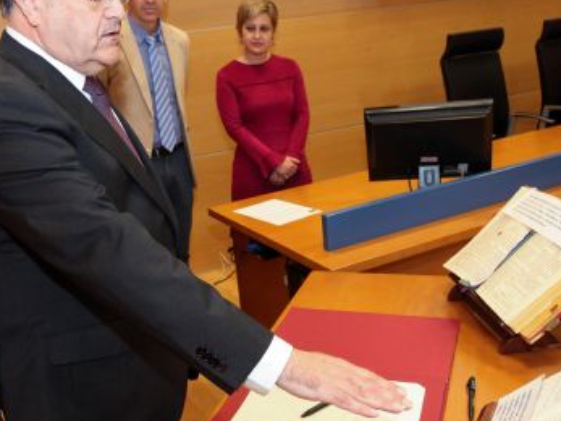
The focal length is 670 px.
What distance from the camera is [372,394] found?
964 mm

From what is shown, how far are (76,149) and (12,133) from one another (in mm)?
113

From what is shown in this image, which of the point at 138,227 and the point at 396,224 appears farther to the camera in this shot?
the point at 396,224

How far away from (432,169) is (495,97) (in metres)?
2.17

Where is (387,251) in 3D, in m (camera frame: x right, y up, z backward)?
(0.33, -0.13, -2.14)

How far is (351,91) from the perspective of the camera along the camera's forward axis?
4682mm

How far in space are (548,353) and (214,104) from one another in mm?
3040

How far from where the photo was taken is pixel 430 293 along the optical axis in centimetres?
170

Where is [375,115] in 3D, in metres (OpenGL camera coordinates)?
(0.33, 0.33, -2.37)

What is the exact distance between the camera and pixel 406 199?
2.31 metres

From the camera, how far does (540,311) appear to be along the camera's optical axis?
52.4 inches

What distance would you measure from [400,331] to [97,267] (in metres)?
0.79

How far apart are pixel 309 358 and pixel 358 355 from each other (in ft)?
1.41

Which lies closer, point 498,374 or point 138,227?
point 138,227

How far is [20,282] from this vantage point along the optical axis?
3.50 feet

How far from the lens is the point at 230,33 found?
4082 millimetres

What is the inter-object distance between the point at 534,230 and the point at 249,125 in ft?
6.91

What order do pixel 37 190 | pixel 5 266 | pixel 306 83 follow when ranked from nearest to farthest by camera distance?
pixel 37 190, pixel 5 266, pixel 306 83

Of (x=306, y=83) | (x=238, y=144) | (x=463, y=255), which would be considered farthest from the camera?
(x=306, y=83)

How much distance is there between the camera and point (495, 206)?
99.5 inches

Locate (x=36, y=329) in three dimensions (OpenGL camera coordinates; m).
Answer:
(-0.41, -0.20, -1.09)

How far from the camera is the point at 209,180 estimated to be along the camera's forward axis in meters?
4.24

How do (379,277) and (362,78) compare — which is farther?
(362,78)
